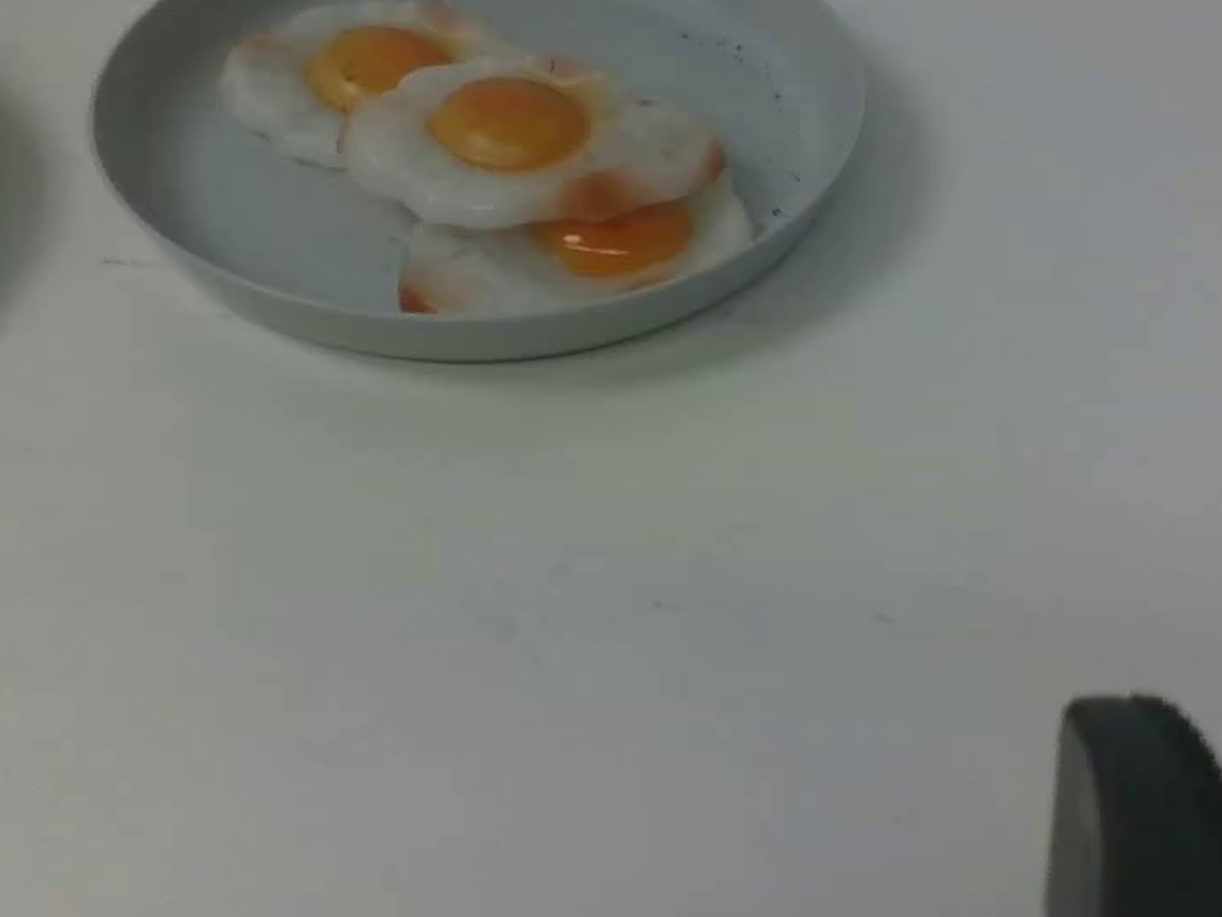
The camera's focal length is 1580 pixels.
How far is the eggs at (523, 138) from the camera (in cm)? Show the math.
Real size ≈ 8.8 cm
Endpoints: (341, 154), (704, 124)
Size in the image = √((704 - 341)² + (154 - 124)²) = 364 px
Depth = focal length · real size / size in the image = 1580 · 8.8 / 364 = 38.2 cm
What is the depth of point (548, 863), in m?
0.26
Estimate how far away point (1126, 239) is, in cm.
37.9
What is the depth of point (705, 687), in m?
0.28
